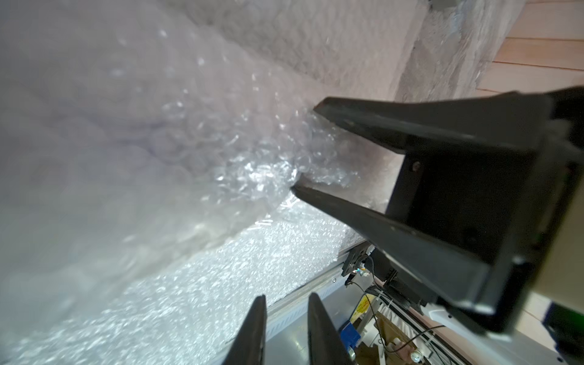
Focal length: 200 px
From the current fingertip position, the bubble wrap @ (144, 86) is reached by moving 0.06 meters left, 0.08 meters up and 0.03 meters forward.
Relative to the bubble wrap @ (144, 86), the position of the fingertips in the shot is lower.
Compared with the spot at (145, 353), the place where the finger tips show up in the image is higher.
